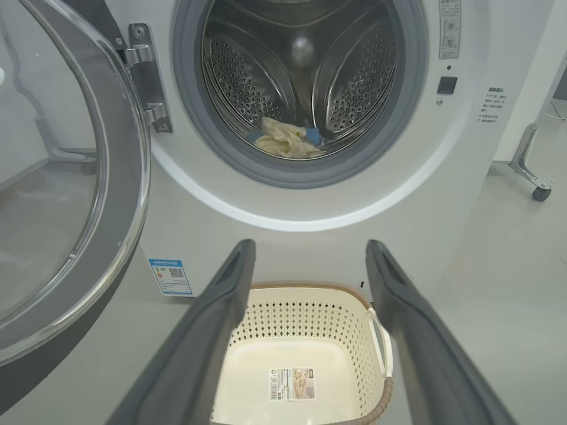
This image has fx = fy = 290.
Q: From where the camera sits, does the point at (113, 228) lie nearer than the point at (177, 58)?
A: yep
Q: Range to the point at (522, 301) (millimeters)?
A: 622
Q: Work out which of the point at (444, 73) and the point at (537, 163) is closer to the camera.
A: point at (444, 73)
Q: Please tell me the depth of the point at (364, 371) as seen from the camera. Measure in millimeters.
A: 459
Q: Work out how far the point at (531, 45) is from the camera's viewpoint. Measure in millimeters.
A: 303
